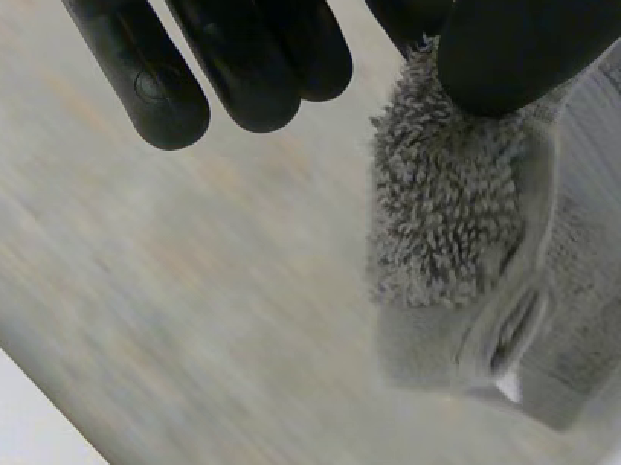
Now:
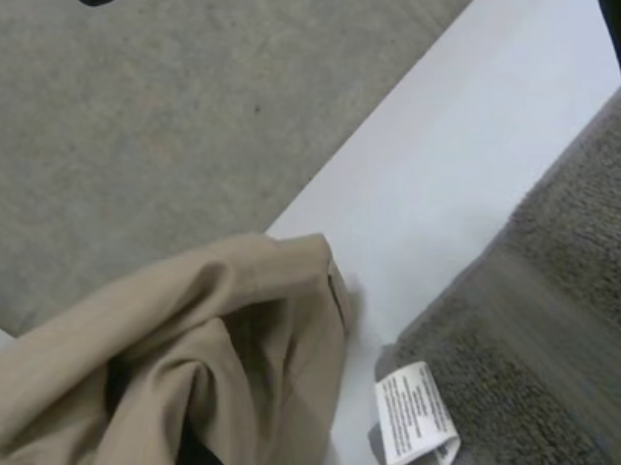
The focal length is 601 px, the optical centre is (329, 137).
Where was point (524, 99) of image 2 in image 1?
out of view
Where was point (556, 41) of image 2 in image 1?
out of view
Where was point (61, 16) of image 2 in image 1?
[336, 235]
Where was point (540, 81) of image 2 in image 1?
out of view
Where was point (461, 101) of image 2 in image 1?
out of view
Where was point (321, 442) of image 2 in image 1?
out of view
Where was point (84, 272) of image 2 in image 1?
out of view
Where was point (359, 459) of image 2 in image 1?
out of view
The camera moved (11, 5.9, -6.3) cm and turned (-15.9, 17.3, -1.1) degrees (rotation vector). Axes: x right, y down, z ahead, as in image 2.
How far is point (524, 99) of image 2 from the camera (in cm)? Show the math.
Same point in image 1: out of view, so can't triangulate
Depth ≈ 42.1 cm
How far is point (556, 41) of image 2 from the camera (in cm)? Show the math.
Same point in image 1: out of view, so can't triangulate
Depth ≈ 44.5 cm
